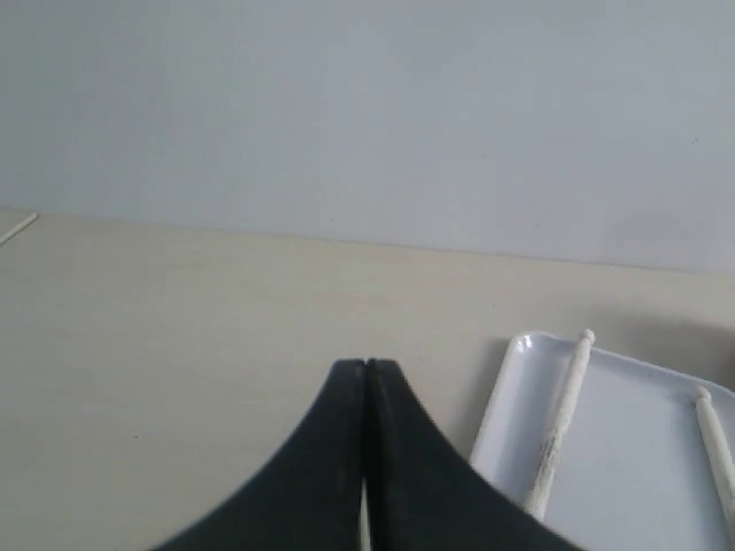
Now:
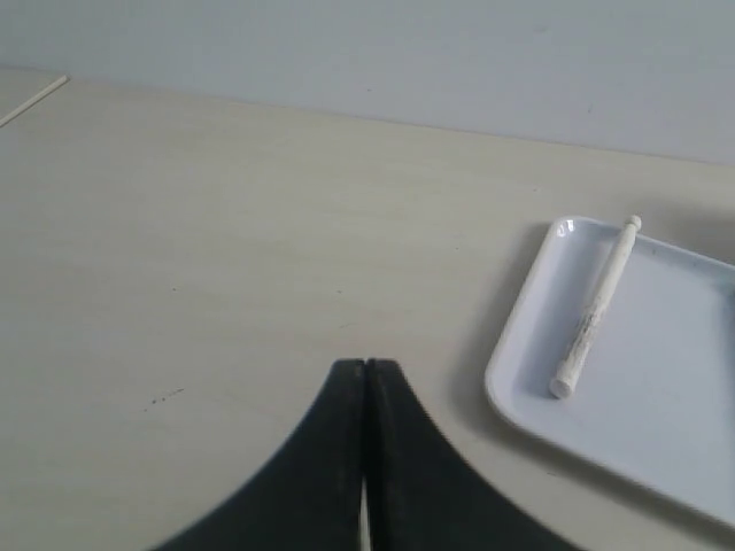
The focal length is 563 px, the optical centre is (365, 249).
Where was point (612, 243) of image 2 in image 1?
[569, 359]
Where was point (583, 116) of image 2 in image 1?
[533, 231]
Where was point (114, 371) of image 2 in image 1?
[70, 533]
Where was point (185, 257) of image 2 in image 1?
[148, 399]
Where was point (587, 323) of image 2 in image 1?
[550, 446]
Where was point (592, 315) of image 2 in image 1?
[554, 437]
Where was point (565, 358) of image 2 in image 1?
[531, 487]
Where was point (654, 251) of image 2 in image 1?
[609, 364]
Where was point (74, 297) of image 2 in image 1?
[32, 451]
